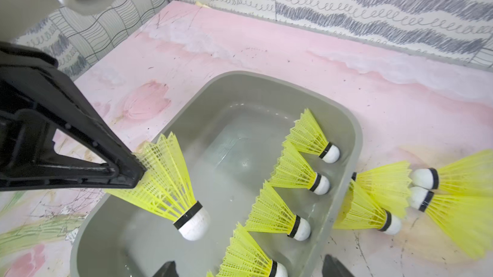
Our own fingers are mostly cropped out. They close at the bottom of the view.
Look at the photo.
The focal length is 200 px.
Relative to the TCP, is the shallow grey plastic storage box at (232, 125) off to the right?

no

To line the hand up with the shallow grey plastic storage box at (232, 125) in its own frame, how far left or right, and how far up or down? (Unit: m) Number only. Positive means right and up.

[-0.032, -0.029]

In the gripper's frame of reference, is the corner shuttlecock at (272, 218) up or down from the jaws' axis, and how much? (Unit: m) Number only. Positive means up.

-0.080

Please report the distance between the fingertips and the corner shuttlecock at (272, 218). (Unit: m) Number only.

0.147

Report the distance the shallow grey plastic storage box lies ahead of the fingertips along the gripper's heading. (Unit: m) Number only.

0.286

